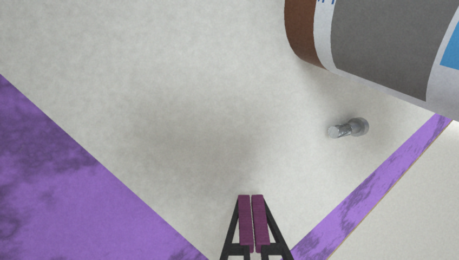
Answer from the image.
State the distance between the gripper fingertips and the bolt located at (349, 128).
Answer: 7.7 centimeters
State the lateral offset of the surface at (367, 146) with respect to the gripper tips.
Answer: Right by 10.4 centimeters
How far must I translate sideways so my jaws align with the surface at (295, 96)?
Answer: Right by 2.2 centimeters
